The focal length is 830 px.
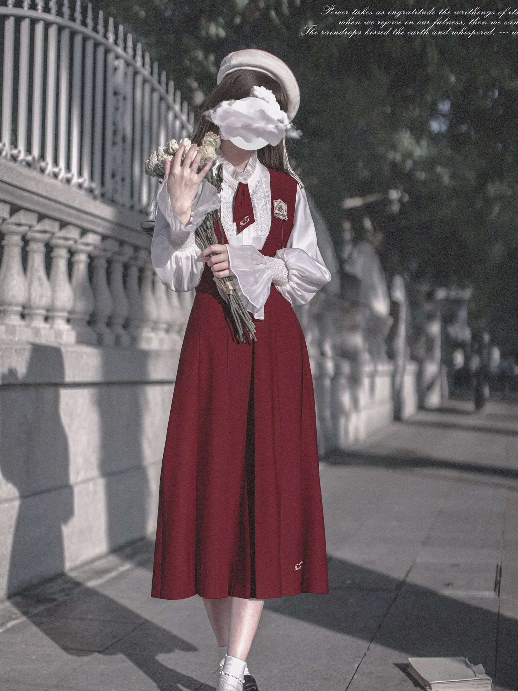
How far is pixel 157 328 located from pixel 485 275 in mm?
26462

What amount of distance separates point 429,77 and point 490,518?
3664 millimetres

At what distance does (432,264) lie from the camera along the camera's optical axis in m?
16.5

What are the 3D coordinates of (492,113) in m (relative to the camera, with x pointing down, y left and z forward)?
(-2.23, -2.25, 8.01)

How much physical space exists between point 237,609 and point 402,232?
13982 millimetres

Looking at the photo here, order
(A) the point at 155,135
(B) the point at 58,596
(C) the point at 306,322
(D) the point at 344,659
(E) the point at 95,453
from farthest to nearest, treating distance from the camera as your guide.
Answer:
(C) the point at 306,322, (A) the point at 155,135, (E) the point at 95,453, (B) the point at 58,596, (D) the point at 344,659

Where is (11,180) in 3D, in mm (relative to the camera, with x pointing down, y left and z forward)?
(-798, 1198, 4027)

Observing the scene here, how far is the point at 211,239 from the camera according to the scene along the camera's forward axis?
8.70 ft

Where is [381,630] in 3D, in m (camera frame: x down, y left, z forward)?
(1.27, -0.55, 3.72)

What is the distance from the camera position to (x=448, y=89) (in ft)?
23.9

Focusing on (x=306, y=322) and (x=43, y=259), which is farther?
(x=306, y=322)

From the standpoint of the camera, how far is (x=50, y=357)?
4340 mm

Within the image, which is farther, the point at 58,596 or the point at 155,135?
the point at 155,135

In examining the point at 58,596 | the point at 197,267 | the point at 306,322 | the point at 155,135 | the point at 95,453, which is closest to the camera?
the point at 197,267

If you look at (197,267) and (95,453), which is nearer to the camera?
(197,267)

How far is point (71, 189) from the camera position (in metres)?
4.65

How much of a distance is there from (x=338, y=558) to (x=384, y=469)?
14.5 ft

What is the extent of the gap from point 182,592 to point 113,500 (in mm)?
2553

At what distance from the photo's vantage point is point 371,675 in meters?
3.17

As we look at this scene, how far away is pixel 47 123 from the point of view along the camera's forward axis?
457 centimetres

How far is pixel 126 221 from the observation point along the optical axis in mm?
5320

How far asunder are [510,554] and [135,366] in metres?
2.65

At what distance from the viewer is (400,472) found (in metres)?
9.27
